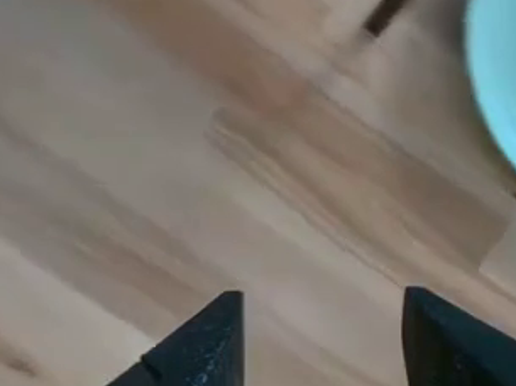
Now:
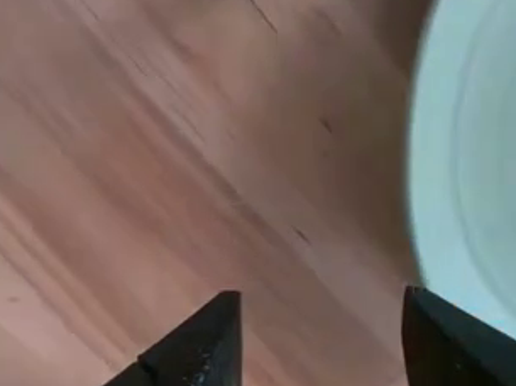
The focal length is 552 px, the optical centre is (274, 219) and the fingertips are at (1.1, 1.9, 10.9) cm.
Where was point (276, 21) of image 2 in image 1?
[391, 52]
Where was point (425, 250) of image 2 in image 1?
[511, 155]
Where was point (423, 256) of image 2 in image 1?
[512, 158]
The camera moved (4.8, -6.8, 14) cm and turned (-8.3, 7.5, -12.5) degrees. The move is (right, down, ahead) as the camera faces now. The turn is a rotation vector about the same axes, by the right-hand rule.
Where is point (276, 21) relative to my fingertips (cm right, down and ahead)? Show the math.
Same point in image 1: (391, 52)
Lens distortion: small
Corrected for the turn = (391, 52) rotated by (8.3, -7.5, 12.5) degrees = (365, -11)
Shift in x = 365 - 276 = 89 px
Pixels from centre = 365 - 274 = 91 px
Depth = (focal length · move right - pixels from centre · move ahead) / shift = (552 · 4.8 - 91 · 14) / 89 = (2649.6 - 1274) / 89 = 1375.6 / 89 = 15.5 cm
Right of the camera = (x - centre x) · depth / focal length = (276 - 274) · 15.5 / 552 = 0.1 cm
Down from the camera = (y - centre y) · depth / focal length = (21 - 219) · 15.5 / 552 = -5.6 cm
Offset = (right, down, depth) - fingertips = (0.1, -5.6, 15.5) - (1.1, 1.9, 10.9) = (-1.0, -7.5, 4.6) cm
Would the fingertips close on that exact spot? no
